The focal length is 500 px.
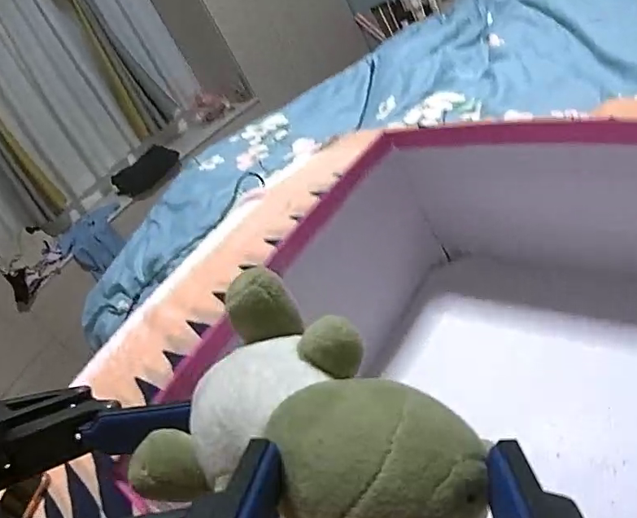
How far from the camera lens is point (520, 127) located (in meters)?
0.232

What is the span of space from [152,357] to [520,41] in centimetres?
91.0

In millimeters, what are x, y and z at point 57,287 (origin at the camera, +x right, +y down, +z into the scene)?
(-1095, 83, 1890)

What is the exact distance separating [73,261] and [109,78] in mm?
984

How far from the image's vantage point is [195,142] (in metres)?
2.310

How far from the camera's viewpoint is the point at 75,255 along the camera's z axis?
1944mm

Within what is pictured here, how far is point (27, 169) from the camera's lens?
2.016 m

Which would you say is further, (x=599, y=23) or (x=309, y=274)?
(x=599, y=23)

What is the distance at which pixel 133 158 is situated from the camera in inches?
94.33

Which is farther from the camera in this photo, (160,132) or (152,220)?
(160,132)

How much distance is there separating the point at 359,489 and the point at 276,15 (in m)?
2.644

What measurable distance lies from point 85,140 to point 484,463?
8.511 ft

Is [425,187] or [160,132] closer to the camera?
[425,187]

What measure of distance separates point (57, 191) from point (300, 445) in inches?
95.93

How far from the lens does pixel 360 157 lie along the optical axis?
0.928ft

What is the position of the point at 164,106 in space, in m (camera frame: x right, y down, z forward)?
(-0.813, -0.810, 2.464)

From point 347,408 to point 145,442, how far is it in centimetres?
8.4

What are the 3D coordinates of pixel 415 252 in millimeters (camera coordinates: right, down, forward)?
(63, -4, 322)

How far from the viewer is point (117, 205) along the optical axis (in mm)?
2125

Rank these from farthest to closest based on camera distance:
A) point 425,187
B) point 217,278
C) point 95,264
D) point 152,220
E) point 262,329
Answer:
1. point 95,264
2. point 152,220
3. point 217,278
4. point 425,187
5. point 262,329

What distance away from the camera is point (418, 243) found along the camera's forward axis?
0.324 m

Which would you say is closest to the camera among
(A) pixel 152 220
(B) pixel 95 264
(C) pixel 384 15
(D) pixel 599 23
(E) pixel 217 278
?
(E) pixel 217 278

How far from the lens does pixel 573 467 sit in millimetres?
189
